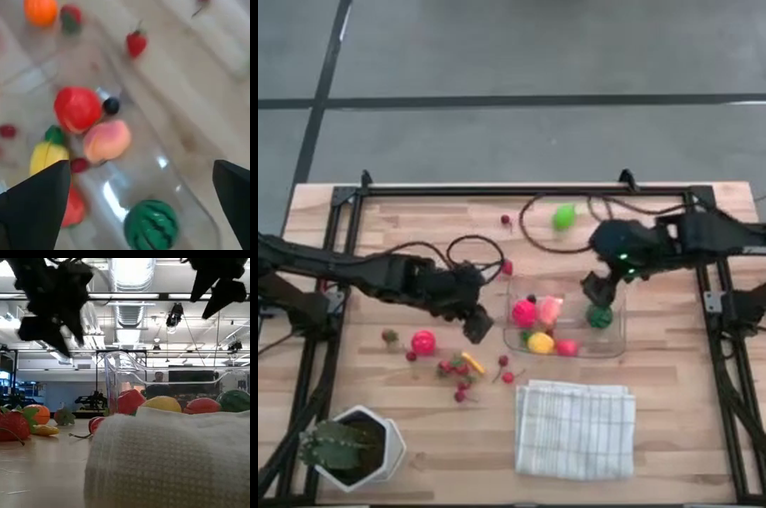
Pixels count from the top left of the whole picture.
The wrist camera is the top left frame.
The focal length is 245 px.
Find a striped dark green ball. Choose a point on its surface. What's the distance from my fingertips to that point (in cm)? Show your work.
Where the fingertips would meet: pixel (149, 170), depth ≈ 10.9 cm
Striped dark green ball: pixel (151, 227), depth ≈ 25.2 cm
Forward = object depth − fingertip depth = 25.2 − 10.9 = 14.3 cm
Right of the fingertips ≈ 1.6 cm
Down from the fingertips ≈ 8.3 cm
Distance = √(forward² + right² + down²) = √(14.3² + 1.6² + 8.3²) = 16.6 cm
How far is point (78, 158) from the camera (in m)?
0.335
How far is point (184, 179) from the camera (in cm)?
31.6
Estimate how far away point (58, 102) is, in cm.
30.1
